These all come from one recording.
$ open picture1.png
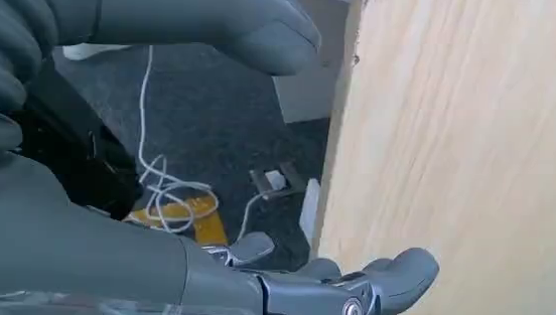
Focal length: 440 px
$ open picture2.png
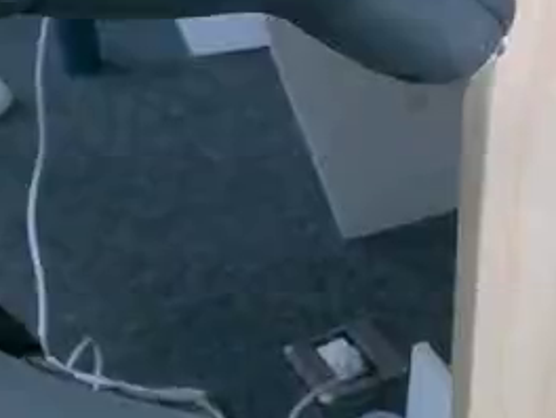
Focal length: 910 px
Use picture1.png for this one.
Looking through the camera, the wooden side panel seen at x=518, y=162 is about 0.382 m away.
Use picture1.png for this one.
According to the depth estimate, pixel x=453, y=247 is 0.445 m from the camera.
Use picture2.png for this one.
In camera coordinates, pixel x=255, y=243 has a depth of 1.315 m.
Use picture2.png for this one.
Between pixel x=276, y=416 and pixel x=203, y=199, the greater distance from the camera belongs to pixel x=203, y=199.
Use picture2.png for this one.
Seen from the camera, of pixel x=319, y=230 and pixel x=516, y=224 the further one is pixel x=319, y=230.
